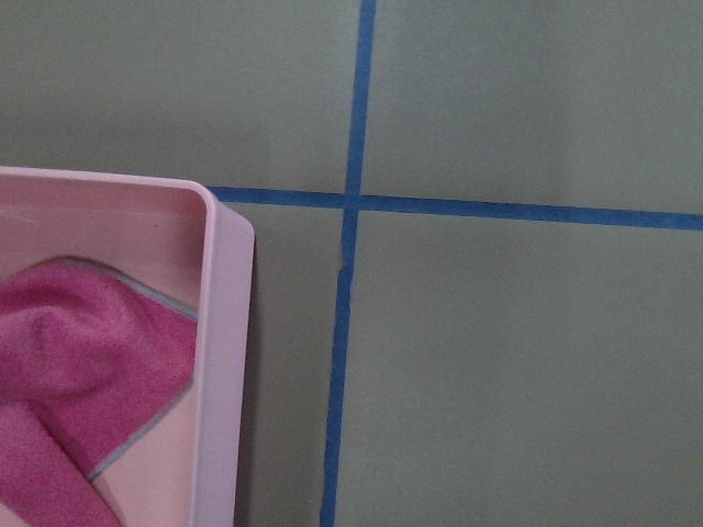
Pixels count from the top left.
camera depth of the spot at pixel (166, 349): 34 cm
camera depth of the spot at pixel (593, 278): 33 cm
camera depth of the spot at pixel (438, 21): 34 cm
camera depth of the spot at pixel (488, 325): 34 cm
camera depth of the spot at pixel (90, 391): 35 cm
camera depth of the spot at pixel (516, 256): 33 cm
